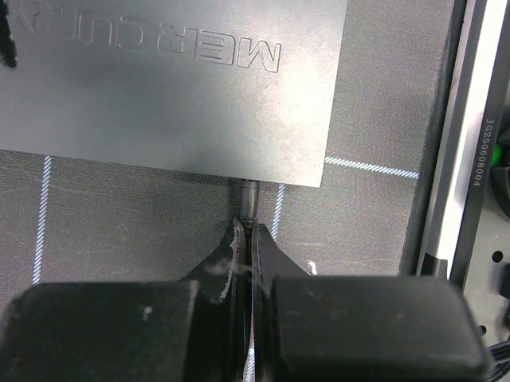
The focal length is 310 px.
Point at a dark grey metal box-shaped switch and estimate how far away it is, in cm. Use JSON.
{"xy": [202, 87], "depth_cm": 12.0}
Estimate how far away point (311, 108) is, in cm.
12.6
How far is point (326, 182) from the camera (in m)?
0.156
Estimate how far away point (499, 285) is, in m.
0.163
